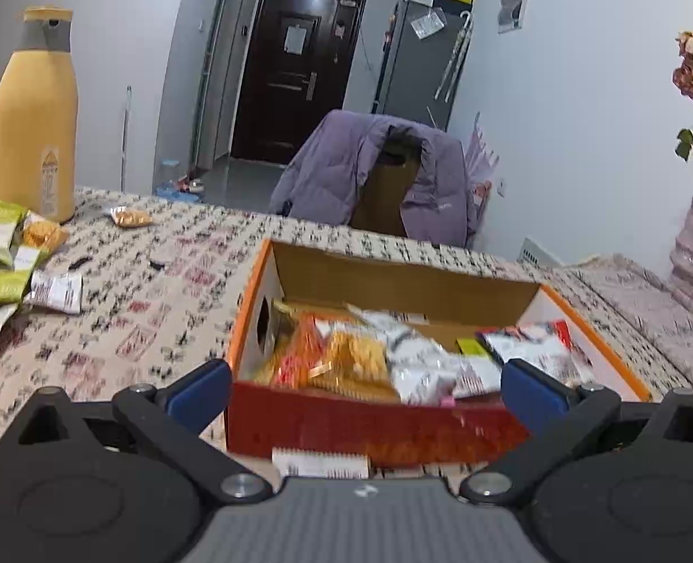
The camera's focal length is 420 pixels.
Which of the two, the spot at pixel (458, 153) or the spot at pixel (481, 361), is further from the camera?
My answer is the spot at pixel (458, 153).
Does the spot at pixel (566, 236) appear closer to the camera than the spot at pixel (399, 377) in this picture?
No
Less than 100 cm from the camera: is that where the spot at pixel (500, 26) is?
No
What's the range from the camera to the spot at pixel (335, 220)? Measure in centimeters.
Around 124 cm.
does the spot at pixel (627, 74) sit further than 40 cm away from the lens
Yes
dist the spot at pixel (500, 26) to the spot at pixel (627, 74)? Measure in centimeters.
It comes to 134 cm.
